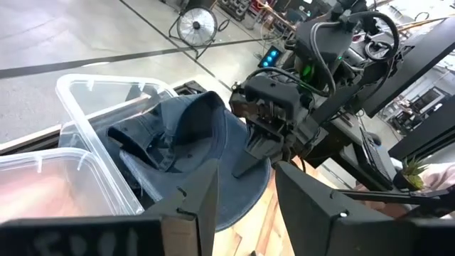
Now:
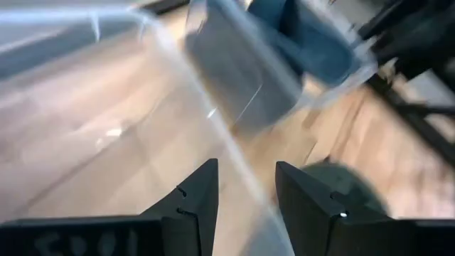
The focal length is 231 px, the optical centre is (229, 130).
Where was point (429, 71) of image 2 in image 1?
[328, 160]
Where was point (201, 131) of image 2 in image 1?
hidden
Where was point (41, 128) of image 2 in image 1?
out of view
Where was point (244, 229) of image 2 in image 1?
out of view
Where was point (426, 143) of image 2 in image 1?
hidden
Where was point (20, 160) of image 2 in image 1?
out of view
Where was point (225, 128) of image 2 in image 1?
hidden
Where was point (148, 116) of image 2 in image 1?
hidden
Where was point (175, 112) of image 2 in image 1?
hidden
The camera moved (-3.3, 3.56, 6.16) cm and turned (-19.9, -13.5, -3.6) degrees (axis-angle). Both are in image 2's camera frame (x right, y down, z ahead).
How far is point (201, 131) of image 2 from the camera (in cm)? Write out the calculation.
Same point in image 1: hidden, so can't triangulate
Estimated depth: about 34.3 cm
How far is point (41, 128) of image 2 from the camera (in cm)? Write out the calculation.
Same point in image 1: out of view, so can't triangulate
Estimated depth: about 26.2 cm
